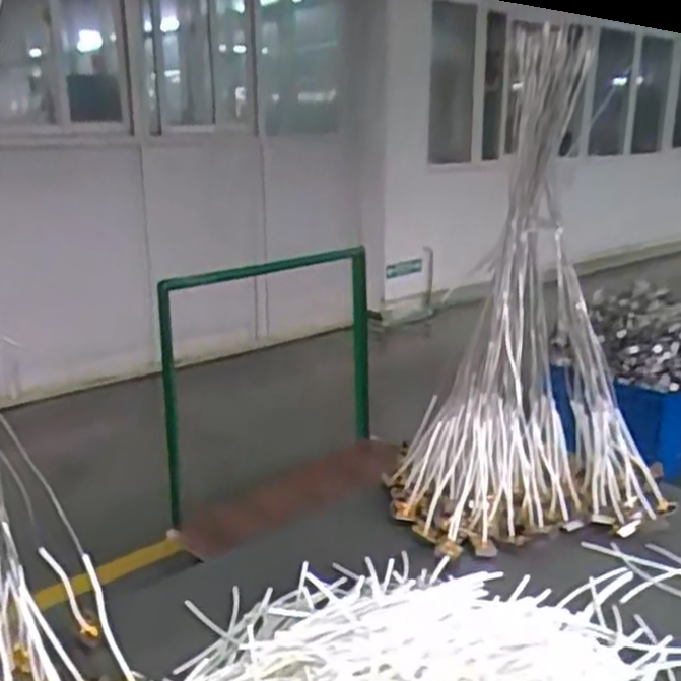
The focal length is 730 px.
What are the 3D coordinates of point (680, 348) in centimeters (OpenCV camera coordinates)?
(119.9, 2.9, 258.5)

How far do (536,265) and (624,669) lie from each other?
47.1 centimetres

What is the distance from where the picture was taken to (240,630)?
0.764 metres

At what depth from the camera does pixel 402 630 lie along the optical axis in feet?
2.146

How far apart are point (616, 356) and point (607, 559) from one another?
188.0 centimetres

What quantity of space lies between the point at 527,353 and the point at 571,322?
84 millimetres

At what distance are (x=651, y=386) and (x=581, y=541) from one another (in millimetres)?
1895

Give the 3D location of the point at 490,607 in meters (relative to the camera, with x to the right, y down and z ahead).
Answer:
(0.146, 0.259, 0.712)

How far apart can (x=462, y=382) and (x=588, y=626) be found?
369 mm

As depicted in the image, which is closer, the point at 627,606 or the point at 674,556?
the point at 627,606

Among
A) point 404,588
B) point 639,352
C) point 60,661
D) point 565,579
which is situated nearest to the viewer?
point 60,661

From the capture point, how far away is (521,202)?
2.624 feet

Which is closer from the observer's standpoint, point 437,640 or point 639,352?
point 437,640

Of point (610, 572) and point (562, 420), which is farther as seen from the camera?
point (562, 420)

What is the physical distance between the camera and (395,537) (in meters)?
0.968

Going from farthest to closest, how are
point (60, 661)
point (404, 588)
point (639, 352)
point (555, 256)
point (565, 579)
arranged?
1. point (639, 352)
2. point (555, 256)
3. point (565, 579)
4. point (404, 588)
5. point (60, 661)

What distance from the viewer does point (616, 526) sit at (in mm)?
931

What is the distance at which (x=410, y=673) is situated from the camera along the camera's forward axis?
0.616 m

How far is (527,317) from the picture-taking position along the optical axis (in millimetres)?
949

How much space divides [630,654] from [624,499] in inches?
11.29

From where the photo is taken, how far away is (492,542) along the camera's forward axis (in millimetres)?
904

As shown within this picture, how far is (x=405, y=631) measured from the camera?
2.131 feet

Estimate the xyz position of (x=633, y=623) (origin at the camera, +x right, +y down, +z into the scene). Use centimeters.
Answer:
(30.4, 29.3, 76.1)
